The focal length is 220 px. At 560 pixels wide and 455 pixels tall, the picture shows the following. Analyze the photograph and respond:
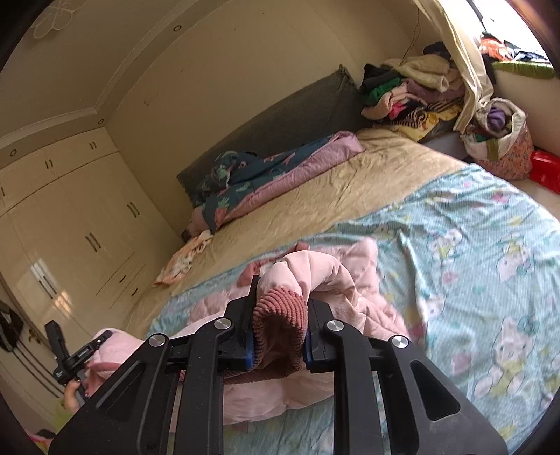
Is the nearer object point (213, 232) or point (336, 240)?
point (336, 240)

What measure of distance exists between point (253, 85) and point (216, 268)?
76.68 inches

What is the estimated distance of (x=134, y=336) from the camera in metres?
0.82

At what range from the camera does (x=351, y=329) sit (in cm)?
7.3

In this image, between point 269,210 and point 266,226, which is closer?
point 266,226

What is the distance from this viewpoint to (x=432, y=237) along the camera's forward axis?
1.259 feet

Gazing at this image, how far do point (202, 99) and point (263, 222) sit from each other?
1.87m

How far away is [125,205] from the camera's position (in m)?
2.29

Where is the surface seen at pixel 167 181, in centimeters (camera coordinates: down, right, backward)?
(-65.0, -148.5, -254.0)

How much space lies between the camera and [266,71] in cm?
180.3

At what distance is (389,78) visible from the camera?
47.16 inches

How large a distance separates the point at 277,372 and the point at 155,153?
300.3cm

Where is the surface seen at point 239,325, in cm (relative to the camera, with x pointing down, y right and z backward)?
(3.9, -1.6, -8.0)

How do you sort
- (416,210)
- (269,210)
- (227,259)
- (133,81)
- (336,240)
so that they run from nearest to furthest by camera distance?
(416,210), (336,240), (227,259), (269,210), (133,81)

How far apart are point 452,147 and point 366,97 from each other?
85.1cm

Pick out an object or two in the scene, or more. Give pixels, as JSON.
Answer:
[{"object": "jacket", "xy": [336, 283]}]

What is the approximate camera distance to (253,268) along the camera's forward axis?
66.6 centimetres

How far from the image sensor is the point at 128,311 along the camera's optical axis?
1.79 metres
